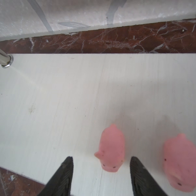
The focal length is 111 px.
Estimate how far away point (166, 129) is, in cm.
13.6
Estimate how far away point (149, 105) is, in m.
0.150
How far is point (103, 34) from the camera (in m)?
0.293
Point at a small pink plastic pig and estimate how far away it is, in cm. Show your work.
Pixel: (110, 149)
Edges: (99, 143), (125, 153)
Size in pixels = sqrt((125 - 99)^2 + (153 - 143)^2) = 28 px
Actual size ≈ 3.0 cm
Distance from the camera = focal length * actual size / size in pixels = 111 * 3.0 / 28 = 11.9 cm
